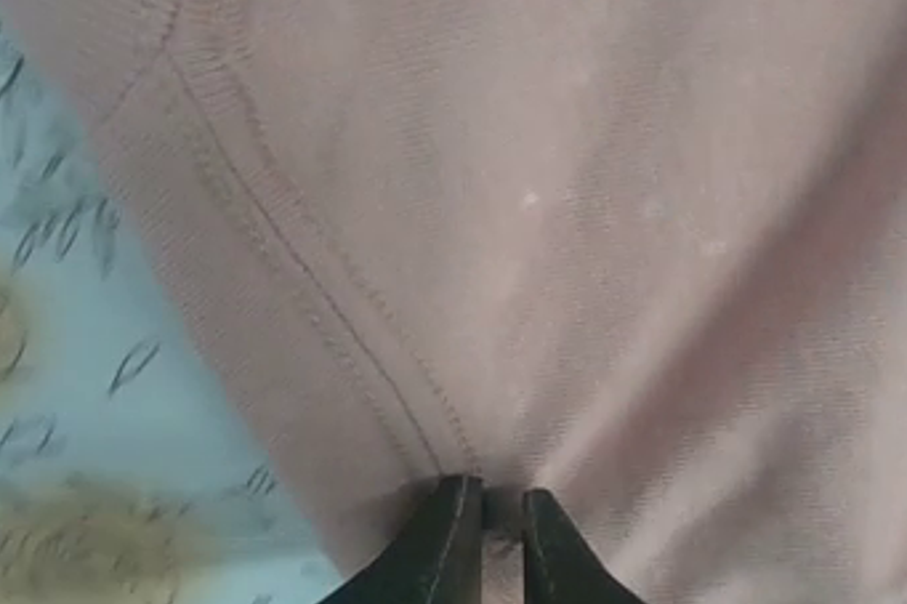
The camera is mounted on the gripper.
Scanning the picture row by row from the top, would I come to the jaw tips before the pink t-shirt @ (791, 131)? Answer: No.
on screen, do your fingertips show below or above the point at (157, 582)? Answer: The fingertips appear above the point at (157, 582) in the picture.
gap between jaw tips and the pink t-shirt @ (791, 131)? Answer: The fingertips are 65 mm from the pink t-shirt @ (791, 131).
